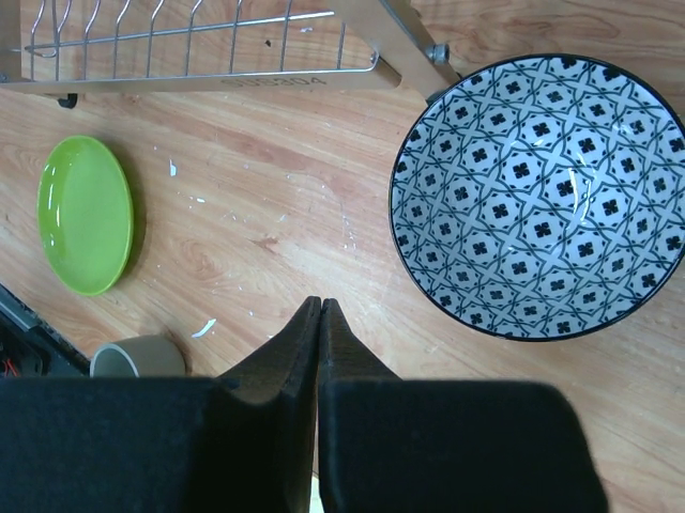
The vector from the blue-patterned bowl at column 541, row 192 to the lime-green plate at column 86, row 214 has a length of 15.8in.
The vector from the surface at column 517, row 311 to the surface at column 206, row 297 has a length of 9.8in.
The vector from the surface at column 27, row 335 to the surface at column 506, row 321 has a length of 21.4in.
The vector from the surface at column 373, row 371 to the surface at column 57, row 263 has a length of 17.6in.
